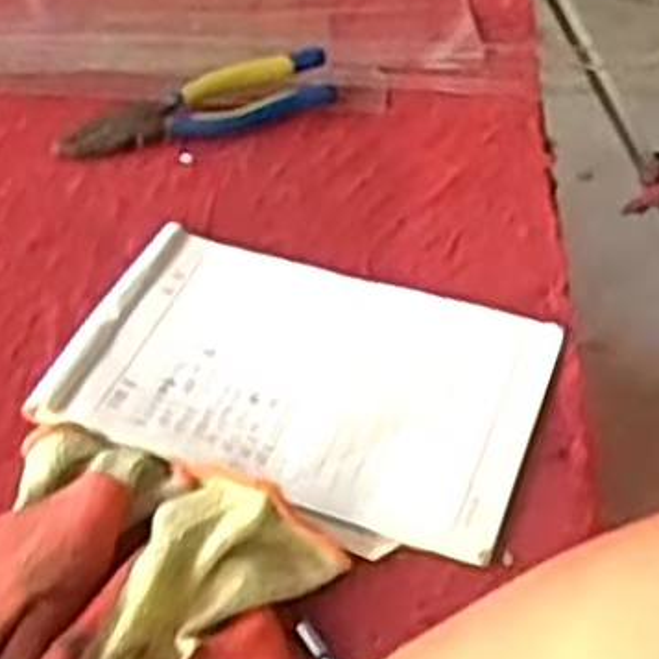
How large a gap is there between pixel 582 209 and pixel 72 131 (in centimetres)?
139.9

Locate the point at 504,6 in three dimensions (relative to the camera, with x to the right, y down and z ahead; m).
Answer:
(0.135, -0.249, 1.040)

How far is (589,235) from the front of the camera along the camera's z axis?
2.153 meters

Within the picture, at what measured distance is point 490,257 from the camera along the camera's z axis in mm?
844

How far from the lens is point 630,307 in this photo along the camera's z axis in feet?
6.782

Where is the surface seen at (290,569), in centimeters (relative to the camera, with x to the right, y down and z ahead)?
(-2.0, 12.1, 67.3)

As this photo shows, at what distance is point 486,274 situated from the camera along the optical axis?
32.75 inches

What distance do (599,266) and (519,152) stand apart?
4.029ft

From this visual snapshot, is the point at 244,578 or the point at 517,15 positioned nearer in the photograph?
the point at 244,578

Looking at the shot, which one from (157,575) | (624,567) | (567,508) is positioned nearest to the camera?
(624,567)

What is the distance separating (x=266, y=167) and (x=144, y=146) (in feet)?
0.278

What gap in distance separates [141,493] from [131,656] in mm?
99

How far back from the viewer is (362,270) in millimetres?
830

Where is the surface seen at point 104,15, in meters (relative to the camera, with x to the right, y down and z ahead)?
(-0.172, -0.239, 1.033)

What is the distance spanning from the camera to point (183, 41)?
100.3 centimetres

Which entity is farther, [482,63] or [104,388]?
[482,63]

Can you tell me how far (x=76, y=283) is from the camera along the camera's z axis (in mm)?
834

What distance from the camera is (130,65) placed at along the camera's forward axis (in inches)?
39.02

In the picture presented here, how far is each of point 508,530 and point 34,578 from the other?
241 millimetres

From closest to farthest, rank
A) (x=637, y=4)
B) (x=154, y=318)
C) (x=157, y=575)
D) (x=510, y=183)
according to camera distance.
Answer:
1. (x=157, y=575)
2. (x=154, y=318)
3. (x=510, y=183)
4. (x=637, y=4)

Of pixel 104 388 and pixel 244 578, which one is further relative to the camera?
pixel 104 388

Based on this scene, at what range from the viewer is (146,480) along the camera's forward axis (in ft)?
2.319

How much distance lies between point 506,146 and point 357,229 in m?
0.140
